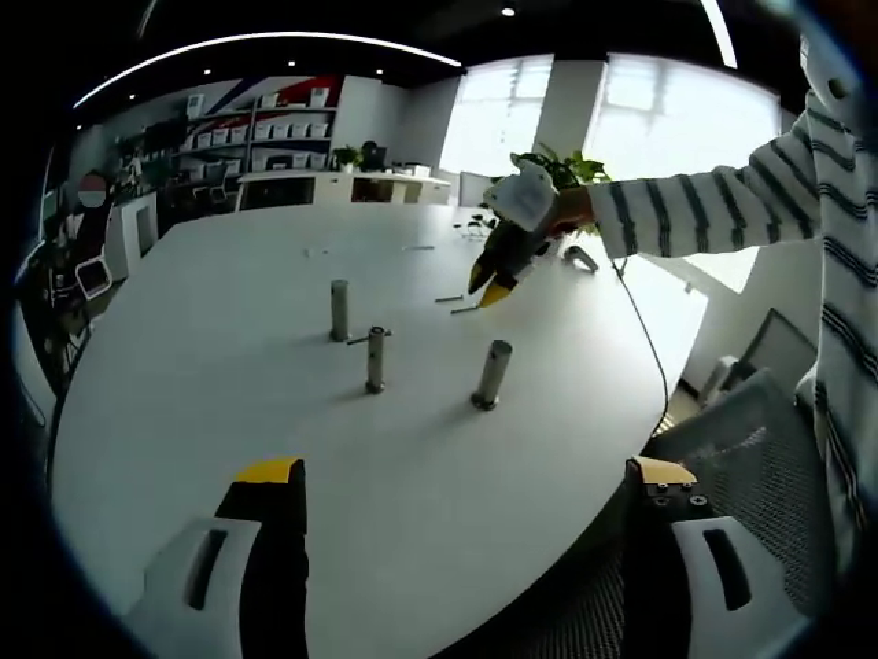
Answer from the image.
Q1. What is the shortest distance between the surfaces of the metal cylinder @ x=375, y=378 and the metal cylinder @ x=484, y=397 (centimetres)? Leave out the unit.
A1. 8.5

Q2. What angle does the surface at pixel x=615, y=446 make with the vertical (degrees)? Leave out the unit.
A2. 90

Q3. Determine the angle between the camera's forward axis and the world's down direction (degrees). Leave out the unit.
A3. 58

